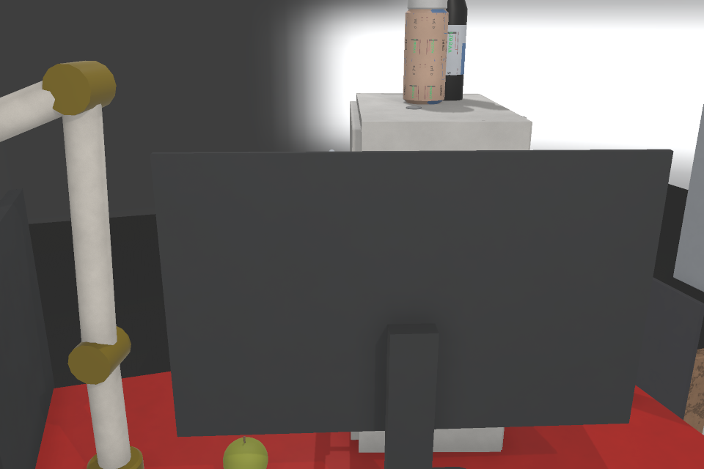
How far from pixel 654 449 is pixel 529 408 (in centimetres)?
31.9

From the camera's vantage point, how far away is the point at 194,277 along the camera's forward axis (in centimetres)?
71.0

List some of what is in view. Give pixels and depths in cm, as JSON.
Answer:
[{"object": "jar", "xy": [425, 51], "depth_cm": 94.5}]

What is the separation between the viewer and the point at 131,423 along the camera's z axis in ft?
3.366

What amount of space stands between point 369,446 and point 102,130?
578 mm

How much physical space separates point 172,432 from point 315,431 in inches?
13.04

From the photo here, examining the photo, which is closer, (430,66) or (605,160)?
(605,160)

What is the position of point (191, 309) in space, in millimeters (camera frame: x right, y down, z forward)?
(-181, 84, 721)

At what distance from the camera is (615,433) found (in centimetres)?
100.6

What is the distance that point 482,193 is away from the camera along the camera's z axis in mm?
697

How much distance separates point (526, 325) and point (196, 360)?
1.265 feet

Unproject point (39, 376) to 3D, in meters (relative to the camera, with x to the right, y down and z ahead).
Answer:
(-0.491, 0.223, 1.009)

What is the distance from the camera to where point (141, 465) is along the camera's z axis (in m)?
0.887

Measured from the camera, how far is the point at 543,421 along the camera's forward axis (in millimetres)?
795

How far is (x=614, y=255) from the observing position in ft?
2.392

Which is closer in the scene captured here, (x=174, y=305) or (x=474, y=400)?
(x=174, y=305)

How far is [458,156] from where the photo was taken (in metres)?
0.683

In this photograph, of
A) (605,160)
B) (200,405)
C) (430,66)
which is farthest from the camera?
(430,66)
